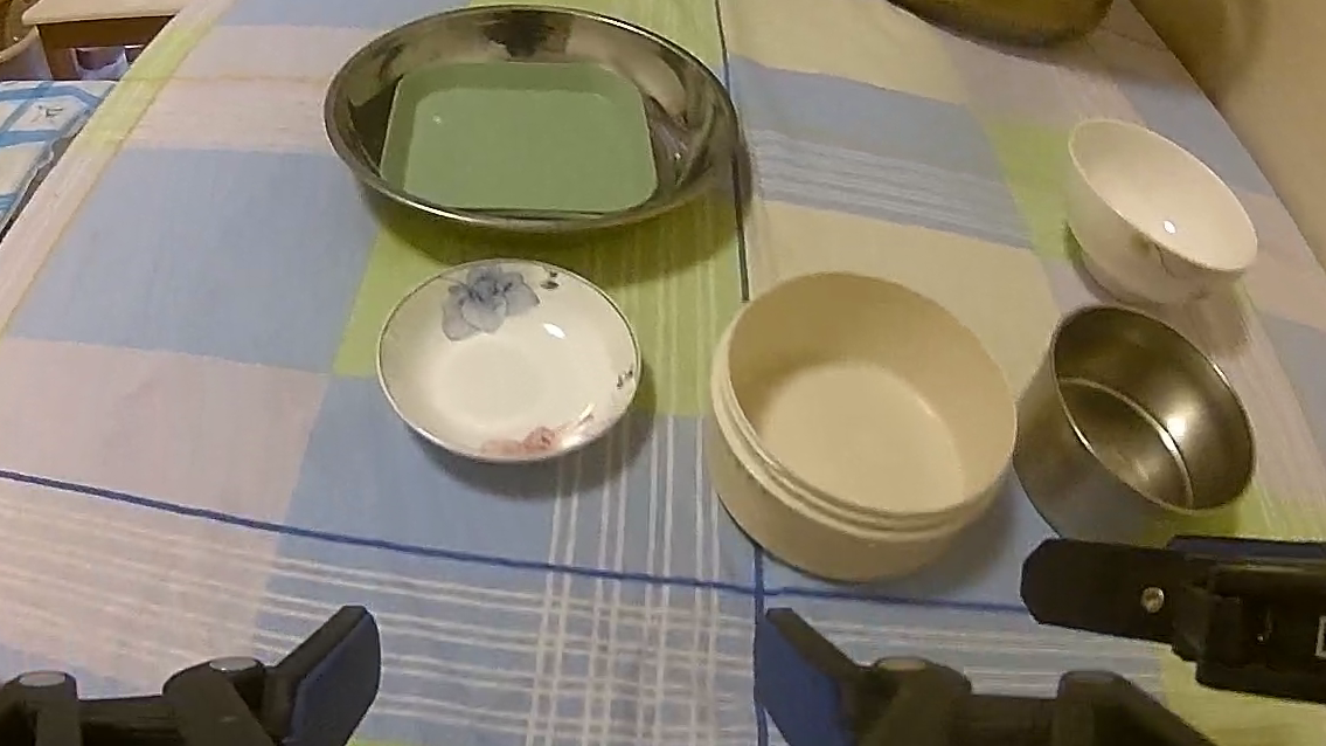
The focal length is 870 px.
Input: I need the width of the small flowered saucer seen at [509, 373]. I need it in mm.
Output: Close to 104 mm.
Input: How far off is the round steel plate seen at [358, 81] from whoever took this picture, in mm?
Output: It's 436 mm away.
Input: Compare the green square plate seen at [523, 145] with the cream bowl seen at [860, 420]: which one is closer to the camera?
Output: The cream bowl, it seems.
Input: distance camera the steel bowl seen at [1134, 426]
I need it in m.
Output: 0.350 m.
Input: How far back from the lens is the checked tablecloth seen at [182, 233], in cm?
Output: That's 39.9 cm.
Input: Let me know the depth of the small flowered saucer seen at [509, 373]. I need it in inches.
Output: The camera is 13.9 in from the small flowered saucer seen at [509, 373].
